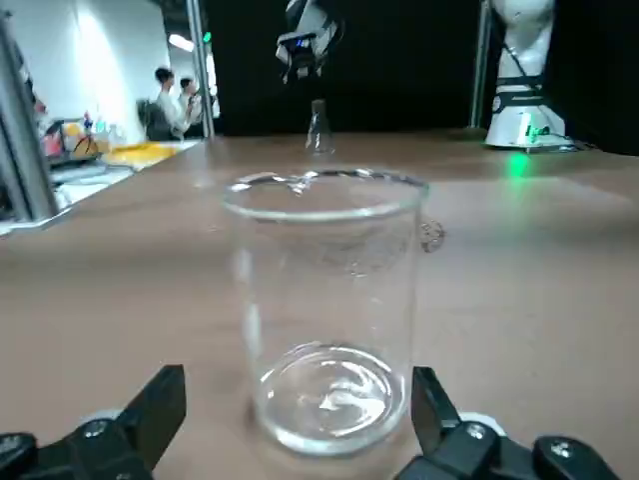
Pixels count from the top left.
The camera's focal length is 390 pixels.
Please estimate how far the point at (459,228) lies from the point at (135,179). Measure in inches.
about 27.7in

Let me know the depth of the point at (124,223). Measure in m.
about 0.548m

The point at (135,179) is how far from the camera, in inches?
about 33.5in

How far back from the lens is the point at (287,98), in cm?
about 165.3cm

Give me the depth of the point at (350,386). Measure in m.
about 0.213m

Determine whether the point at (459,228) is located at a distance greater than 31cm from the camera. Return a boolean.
true

